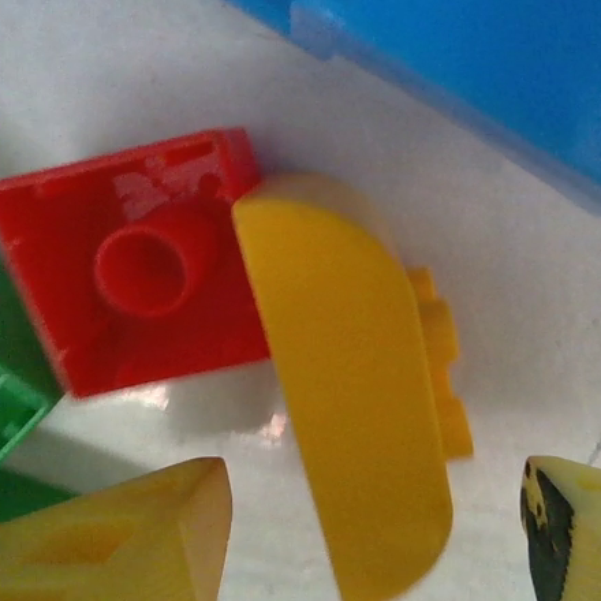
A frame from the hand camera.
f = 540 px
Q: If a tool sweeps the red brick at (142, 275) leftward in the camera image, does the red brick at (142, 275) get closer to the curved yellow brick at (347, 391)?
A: no
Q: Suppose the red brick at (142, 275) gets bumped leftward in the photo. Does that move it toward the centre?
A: no
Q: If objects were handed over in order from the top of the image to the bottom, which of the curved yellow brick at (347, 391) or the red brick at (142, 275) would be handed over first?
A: the red brick
